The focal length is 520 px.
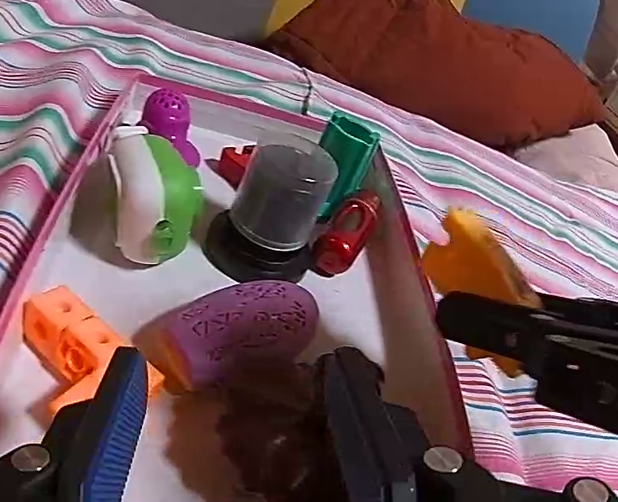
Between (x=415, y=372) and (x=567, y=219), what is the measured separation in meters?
0.407

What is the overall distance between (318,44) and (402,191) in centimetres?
30.8

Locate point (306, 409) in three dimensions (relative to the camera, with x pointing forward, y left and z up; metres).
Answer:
(0.171, 0.000, -0.054)

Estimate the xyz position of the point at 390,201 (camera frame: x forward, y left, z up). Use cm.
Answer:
(33.7, -5.4, 3.2)

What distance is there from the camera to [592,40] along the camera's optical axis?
122.3 centimetres

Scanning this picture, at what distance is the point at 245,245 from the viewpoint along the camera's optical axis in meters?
0.259

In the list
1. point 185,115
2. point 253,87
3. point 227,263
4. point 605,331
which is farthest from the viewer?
point 253,87

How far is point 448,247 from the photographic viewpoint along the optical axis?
0.203 m

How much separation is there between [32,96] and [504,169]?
49.8 centimetres

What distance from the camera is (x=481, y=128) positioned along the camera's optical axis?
679mm

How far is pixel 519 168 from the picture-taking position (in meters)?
0.599

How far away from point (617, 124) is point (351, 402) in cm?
149.8

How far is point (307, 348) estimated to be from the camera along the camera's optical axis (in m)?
0.246

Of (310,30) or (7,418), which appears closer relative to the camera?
(7,418)

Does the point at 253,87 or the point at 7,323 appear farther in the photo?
the point at 253,87

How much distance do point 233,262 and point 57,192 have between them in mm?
101

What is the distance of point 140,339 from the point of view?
212 mm

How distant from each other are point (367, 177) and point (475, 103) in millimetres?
369

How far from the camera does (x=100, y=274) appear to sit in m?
0.229

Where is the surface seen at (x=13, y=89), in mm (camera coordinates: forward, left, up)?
(309, 206, 114)

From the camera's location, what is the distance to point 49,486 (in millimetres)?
66

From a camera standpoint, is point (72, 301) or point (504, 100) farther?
point (504, 100)

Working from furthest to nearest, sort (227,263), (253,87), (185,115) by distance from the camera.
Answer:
(253,87), (185,115), (227,263)
